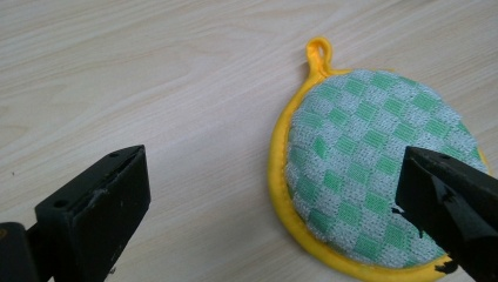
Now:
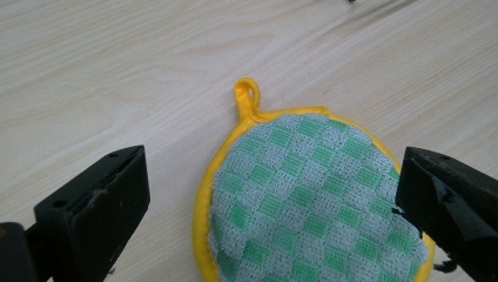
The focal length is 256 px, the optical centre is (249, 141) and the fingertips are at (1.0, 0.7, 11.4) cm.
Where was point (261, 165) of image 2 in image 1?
[338, 108]
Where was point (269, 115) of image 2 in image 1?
[339, 72]
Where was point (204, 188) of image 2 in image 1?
[281, 129]
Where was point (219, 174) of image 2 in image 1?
[298, 113]
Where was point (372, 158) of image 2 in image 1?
[441, 111]
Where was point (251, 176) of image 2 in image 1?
[329, 117]
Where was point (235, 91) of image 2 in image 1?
[307, 48]
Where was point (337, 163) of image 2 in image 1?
[407, 113]
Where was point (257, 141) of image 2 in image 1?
[334, 89]
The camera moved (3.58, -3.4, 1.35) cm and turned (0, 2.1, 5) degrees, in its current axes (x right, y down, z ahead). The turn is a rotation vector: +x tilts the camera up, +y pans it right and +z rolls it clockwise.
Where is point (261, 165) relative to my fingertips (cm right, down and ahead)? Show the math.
Match in image 1: (338, 108)
Lens distortion: small
Without the rotation = (338, 108) rotated by (0, -2.1, -5) degrees = (324, 101)
Shift in y = 101 − 165 = -64 px
Pixels from centre = 101 − 141 = -40 px
Depth = (focal length × move down − pixels from centre × move ahead) ÷ shift = (256 × (-3.4) − (-40) × 1.35) ÷ (-64) = (-870.4 − (-54)) ÷ (-64) = -816.4 ÷ (-64) = 12.8 cm
Right of the camera = (x − centre x) × depth ÷ focal length = (261 − 249) × 12.8 ÷ 256 = 0.6 cm
Down from the camera = (y − centre y) × depth ÷ focal length = (165 − 141) × 12.8 ÷ 256 = 1.2 cm
Offset = (right, down, depth) − fingertips = (0.6, 1.2, 12.8) − (1.0, 0.7, 11.4) = (-0.4, 0.5, 1.4) cm
Between the fingers? maybe
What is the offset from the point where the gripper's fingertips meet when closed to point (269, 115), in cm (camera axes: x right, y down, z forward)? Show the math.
Match in image 1: (339, 72)
Lens distortion: small
Without the rotation = (339, 72) rotated by (0, -2.1, -5) degrees = (322, 66)
Shift in x = 322 − 269 = 53 px
Pixels from centre = 322 − 249 = 73 px
Depth = (focal length × move right − pixels from centre × move ahead) ÷ shift = (256 × 3.58 − 73 × 1.35) ÷ 53 = (916.48 − 98.55) ÷ 53 = 817.93 ÷ 53 = 15.4 cm
Right of the camera = (x − centre x) × depth ÷ focal length = (269 − 249) × 15.4 ÷ 256 = 1.2 cm
Down from the camera = (y − centre y) × depth ÷ focal length = (115 − 141) × 15.4 ÷ 256 = -1.6 cm
Offset = (right, down, depth) − fingertips = (1.2, -1.6, 15.4) − (1.0, 0.7, 11.4) = (0.2, -2.3, 4.0) cm
Between the fingers? no
